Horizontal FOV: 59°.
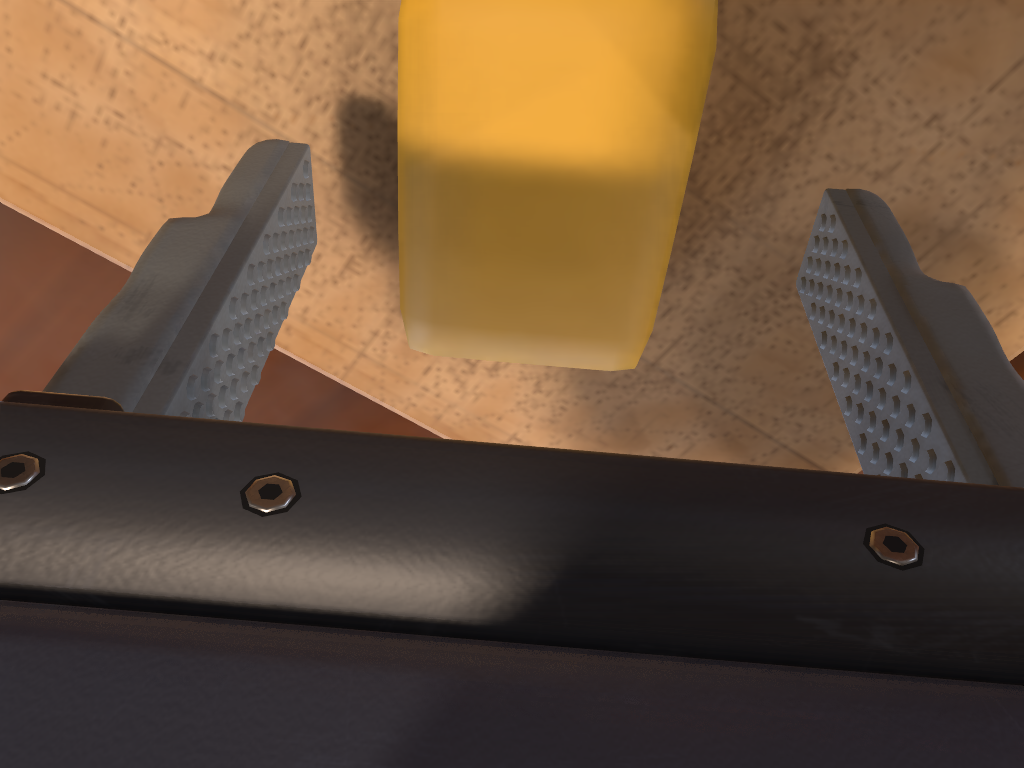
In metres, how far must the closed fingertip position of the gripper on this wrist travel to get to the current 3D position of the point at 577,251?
0.018

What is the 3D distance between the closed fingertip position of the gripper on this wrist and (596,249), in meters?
0.019

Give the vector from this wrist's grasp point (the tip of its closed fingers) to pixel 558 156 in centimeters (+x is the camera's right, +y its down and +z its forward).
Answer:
(0.0, -1.2, 0.5)

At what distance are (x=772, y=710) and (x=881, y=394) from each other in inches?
2.91

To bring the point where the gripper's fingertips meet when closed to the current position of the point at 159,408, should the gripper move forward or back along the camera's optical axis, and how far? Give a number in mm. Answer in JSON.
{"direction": "back", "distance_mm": 62}

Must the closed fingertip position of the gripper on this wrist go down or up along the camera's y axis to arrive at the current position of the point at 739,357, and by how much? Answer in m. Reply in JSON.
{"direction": "down", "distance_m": 0.023}

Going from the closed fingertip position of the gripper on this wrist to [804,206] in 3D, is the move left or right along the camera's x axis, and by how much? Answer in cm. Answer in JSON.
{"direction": "right", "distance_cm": 5.6}

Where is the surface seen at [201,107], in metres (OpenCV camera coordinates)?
(-0.067, -0.059, 0.194)

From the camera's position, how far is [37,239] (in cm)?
24.3

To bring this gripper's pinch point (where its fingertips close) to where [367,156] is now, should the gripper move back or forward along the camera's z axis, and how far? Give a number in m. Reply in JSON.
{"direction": "forward", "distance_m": 0.038}

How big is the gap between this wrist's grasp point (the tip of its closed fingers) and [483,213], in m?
0.019

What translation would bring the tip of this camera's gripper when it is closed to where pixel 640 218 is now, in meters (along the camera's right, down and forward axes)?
(0.016, -0.002, 0.012)

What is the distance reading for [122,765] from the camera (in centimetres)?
5.4

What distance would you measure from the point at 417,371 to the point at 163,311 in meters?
0.126

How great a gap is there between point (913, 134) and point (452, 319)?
10.4 cm

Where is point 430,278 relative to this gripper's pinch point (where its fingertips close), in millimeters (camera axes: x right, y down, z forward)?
(-26, 8, 24)

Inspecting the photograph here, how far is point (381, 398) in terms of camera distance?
24.2 cm

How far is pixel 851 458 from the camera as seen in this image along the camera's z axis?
247 millimetres

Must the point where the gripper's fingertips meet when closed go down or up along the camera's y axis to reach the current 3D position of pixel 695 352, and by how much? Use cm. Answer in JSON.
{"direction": "down", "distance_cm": 2.2}

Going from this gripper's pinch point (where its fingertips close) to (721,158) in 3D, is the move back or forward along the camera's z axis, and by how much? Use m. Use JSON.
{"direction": "forward", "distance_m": 0.034}
